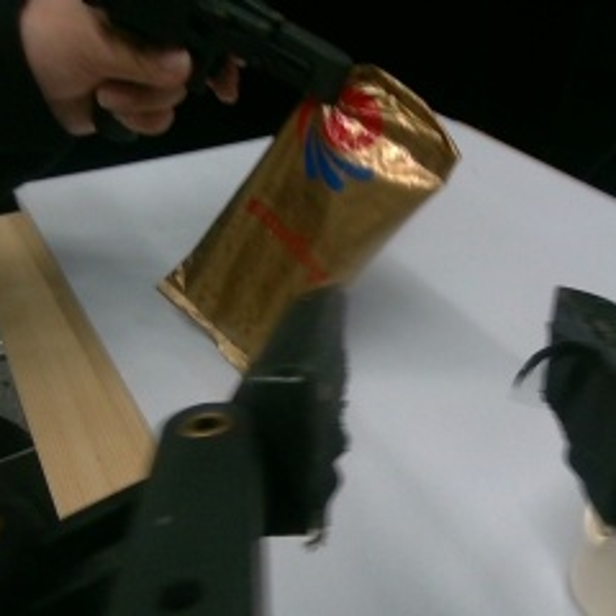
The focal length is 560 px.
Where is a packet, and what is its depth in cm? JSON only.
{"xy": [360, 157], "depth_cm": 28.6}
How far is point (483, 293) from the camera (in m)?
0.437
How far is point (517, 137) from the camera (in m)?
1.654
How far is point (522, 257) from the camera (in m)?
0.483
